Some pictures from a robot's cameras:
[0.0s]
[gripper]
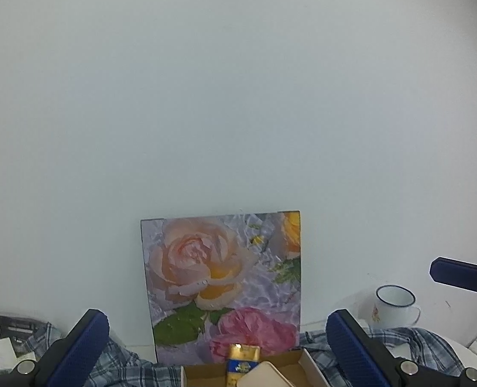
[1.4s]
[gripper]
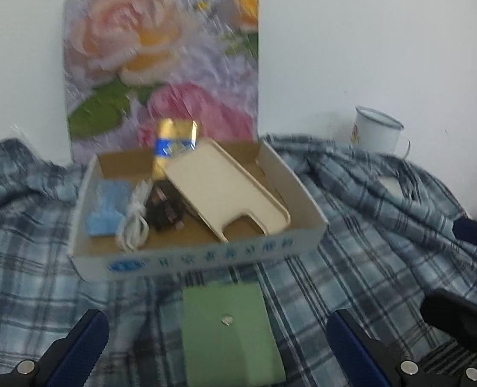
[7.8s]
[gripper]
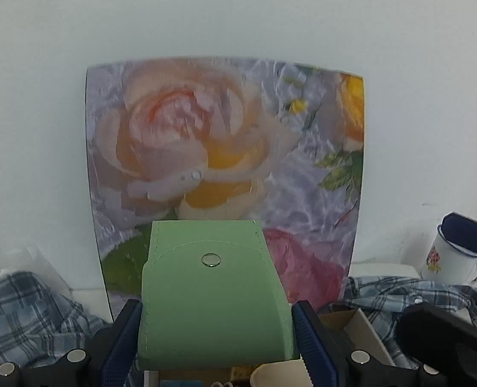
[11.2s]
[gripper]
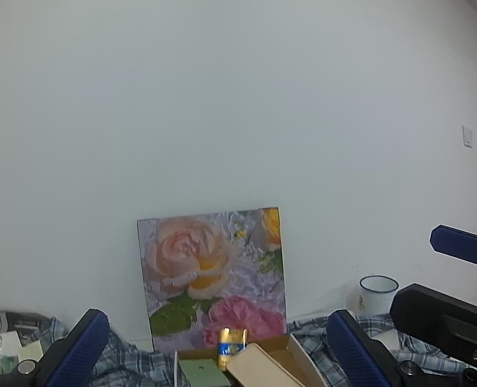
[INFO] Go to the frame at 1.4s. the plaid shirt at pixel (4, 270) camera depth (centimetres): 17.9
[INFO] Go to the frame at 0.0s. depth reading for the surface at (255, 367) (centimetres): 36.6
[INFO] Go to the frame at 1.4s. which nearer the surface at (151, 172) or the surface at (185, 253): surface at (185, 253)
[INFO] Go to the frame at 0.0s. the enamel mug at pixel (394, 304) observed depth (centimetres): 47.4
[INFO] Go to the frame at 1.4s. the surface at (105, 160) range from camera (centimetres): 31.6
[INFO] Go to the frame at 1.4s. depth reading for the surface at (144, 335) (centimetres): 17.2
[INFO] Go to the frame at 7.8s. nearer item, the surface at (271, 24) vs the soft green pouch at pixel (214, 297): soft green pouch at pixel (214, 297)
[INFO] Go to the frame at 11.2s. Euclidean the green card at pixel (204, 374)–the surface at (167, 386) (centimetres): 8.2
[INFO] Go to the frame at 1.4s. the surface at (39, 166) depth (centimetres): 28.0
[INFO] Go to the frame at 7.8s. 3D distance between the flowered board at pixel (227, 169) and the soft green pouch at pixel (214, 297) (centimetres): 16.1
